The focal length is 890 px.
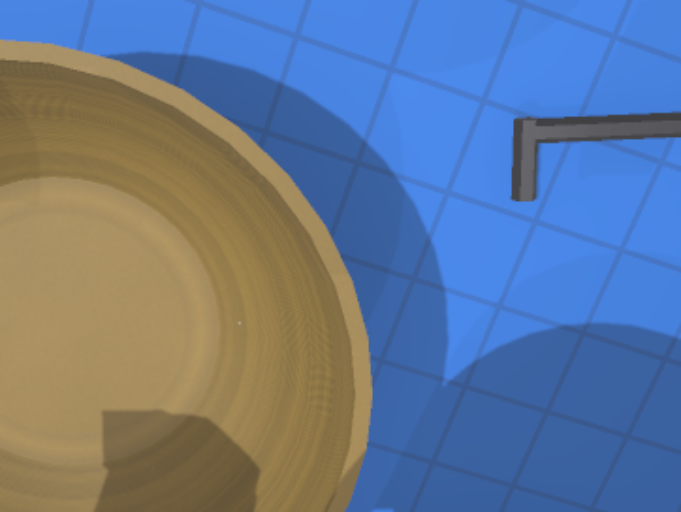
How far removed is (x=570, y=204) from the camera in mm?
190

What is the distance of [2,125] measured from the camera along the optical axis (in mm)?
162

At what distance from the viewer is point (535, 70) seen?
0.596 ft

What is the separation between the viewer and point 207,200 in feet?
0.559

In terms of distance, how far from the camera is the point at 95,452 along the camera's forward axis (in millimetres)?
194

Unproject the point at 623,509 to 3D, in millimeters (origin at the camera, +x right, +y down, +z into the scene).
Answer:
(67, 60, 213)

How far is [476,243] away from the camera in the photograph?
7.53 inches

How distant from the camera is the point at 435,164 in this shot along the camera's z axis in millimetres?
186

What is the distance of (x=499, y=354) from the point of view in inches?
7.84
